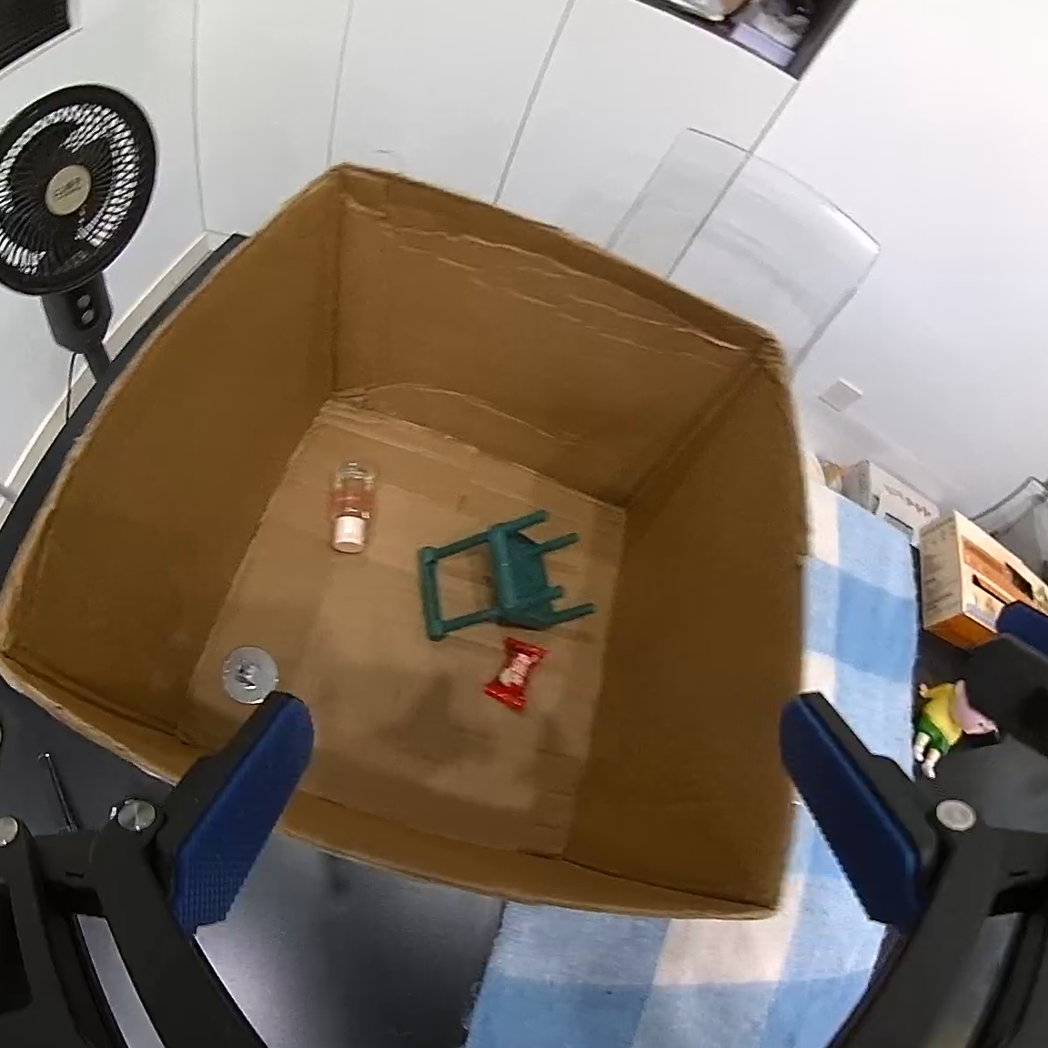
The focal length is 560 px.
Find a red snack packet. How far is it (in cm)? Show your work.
Pixel: (510, 685)
Edges: (502, 702), (527, 643)
Span in pixels = √((527 - 502)² + (702 - 643)²) = 64 px
Real span ≈ 4.3 cm
Depth = focal length · real span / span in pixels = 560 · 4.3 / 64 = 37.6 cm
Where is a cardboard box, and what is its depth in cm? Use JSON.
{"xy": [970, 574], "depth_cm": 51.9}
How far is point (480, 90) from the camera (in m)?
0.842
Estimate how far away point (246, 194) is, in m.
1.130
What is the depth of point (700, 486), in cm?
33.5
